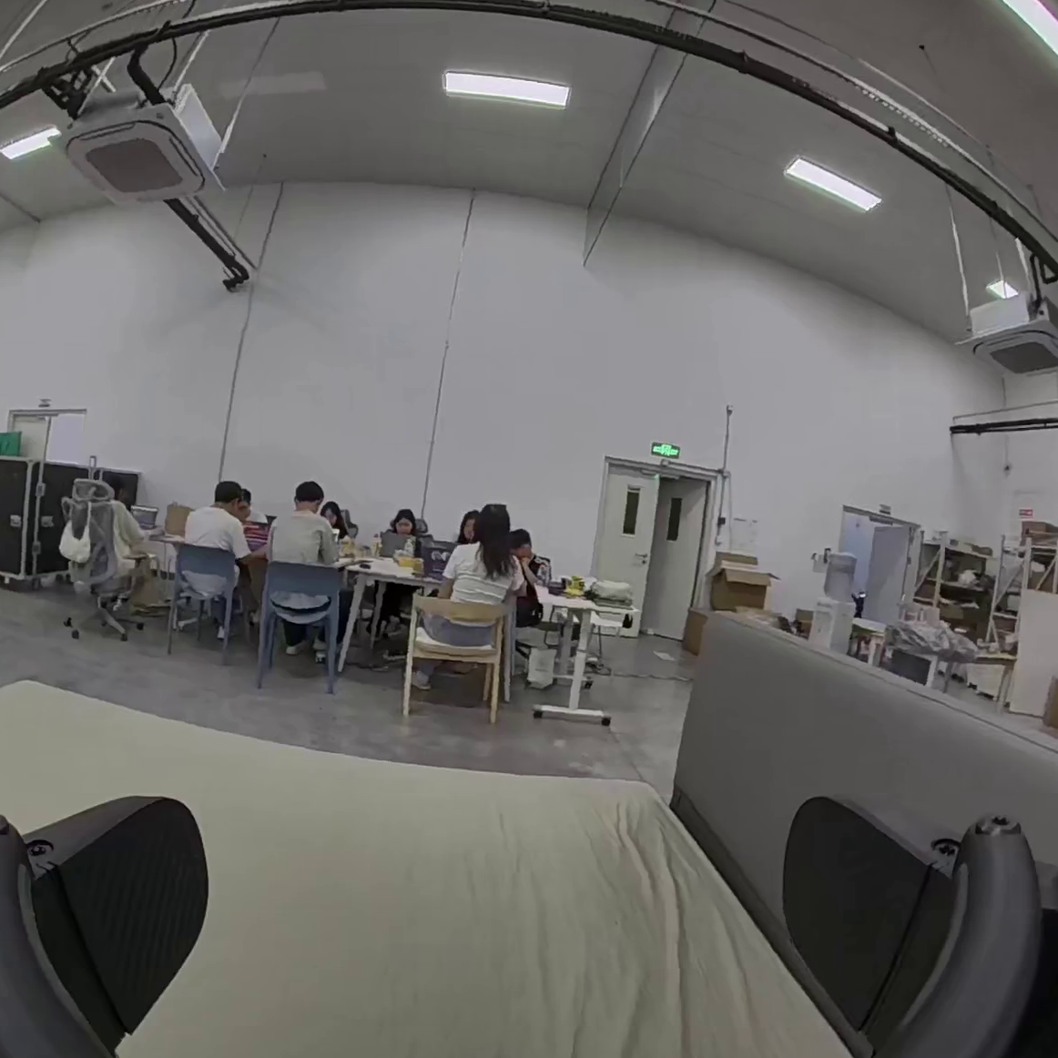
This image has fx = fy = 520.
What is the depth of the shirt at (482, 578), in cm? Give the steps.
Actual size ≈ 41.9 cm
Edges: (446, 563), (514, 591)
Size in pixels = √((514 - 446)² + (591 - 563)²) = 74 px
Depth = focal length · actual size / size in pixels = 520 · 41.9 / 74 = 294.4 cm
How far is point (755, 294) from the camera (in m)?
6.03
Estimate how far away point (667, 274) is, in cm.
593.6
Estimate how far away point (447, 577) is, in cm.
297.8
